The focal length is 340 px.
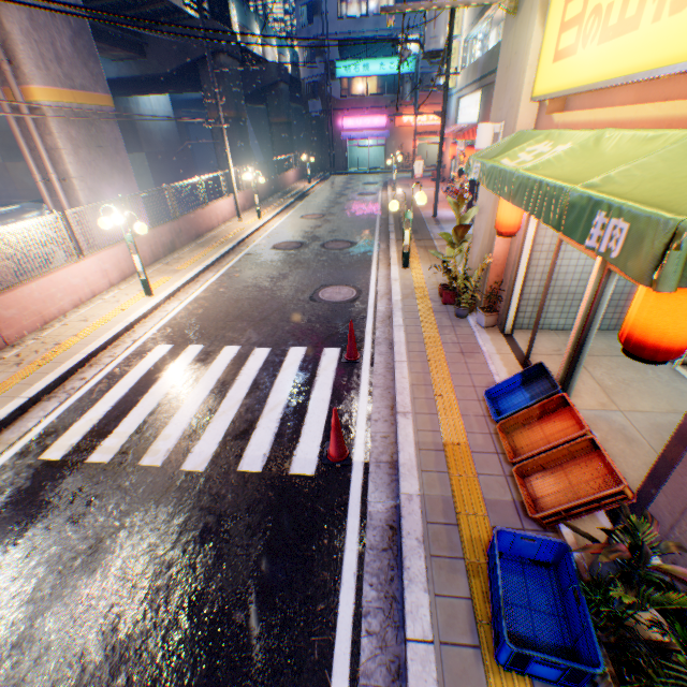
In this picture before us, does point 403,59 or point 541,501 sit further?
point 403,59

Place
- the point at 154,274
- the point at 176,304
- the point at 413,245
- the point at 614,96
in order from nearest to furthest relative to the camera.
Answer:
the point at 614,96 < the point at 176,304 < the point at 154,274 < the point at 413,245

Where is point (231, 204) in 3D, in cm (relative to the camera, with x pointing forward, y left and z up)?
(1797, 587, 727)

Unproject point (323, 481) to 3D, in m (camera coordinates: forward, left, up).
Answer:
(4.47, 0.26, -1.79)

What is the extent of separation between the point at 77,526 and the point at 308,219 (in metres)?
16.9

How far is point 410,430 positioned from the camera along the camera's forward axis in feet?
16.0

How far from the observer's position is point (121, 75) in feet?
66.8

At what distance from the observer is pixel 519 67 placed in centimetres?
560

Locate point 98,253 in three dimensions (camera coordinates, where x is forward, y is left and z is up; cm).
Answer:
(977, 697, 255)

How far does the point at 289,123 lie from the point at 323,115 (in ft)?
14.3

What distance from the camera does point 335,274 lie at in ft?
36.3

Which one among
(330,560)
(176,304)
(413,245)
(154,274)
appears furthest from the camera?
(413,245)

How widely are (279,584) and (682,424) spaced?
388cm

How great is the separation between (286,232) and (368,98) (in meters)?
27.9

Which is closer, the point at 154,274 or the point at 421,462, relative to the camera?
the point at 421,462

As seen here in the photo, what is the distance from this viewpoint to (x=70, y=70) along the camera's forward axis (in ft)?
34.2

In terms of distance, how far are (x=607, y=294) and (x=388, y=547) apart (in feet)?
12.7

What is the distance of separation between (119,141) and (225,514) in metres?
14.3

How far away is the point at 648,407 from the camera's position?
16.7 ft

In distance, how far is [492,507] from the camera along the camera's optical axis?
3848 mm

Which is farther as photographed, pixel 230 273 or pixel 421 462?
pixel 230 273

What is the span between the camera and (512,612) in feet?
9.86

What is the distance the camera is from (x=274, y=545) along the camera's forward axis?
3791 millimetres
